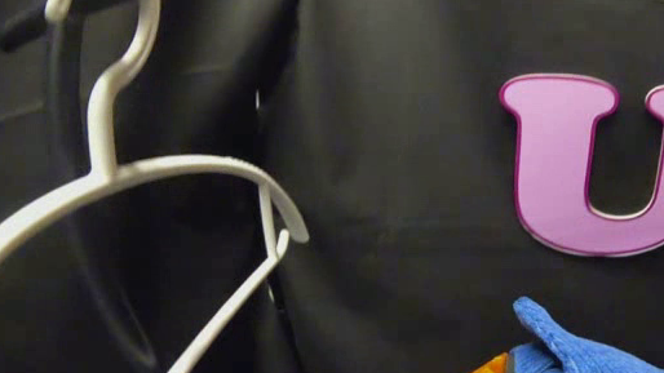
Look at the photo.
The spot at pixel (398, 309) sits 56.3 centimeters from the camera.
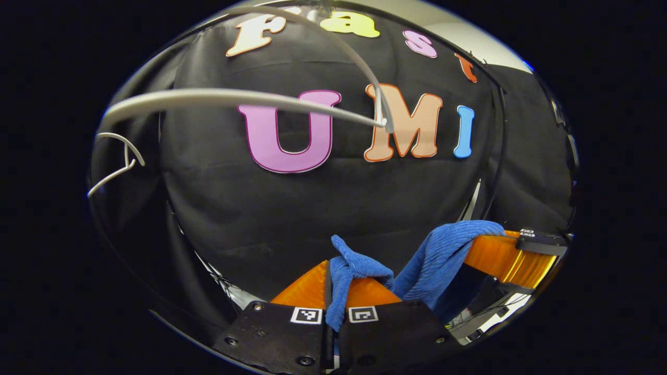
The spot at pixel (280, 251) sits 57.3 centimeters from the camera.
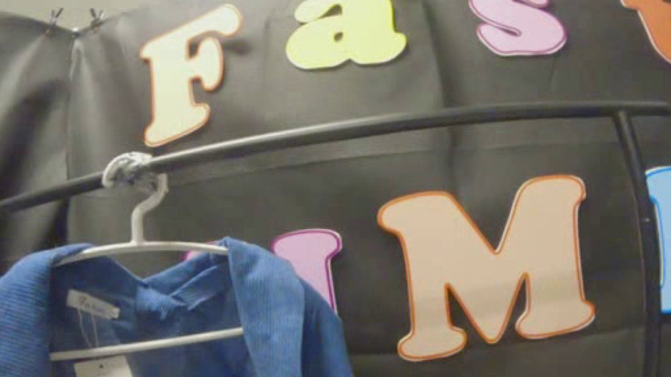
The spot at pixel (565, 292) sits 59.5 centimeters from the camera.
